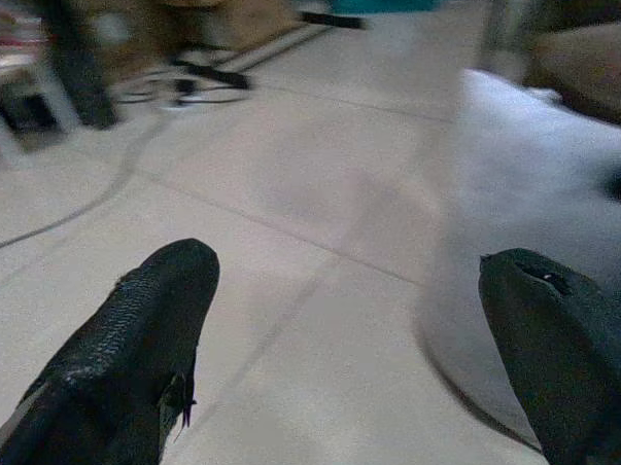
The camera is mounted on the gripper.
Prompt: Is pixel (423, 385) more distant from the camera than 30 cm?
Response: Yes

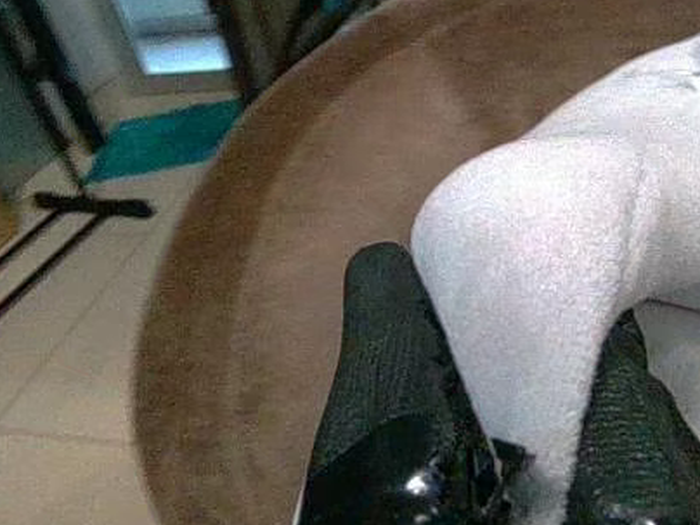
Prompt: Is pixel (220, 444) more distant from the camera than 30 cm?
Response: Yes

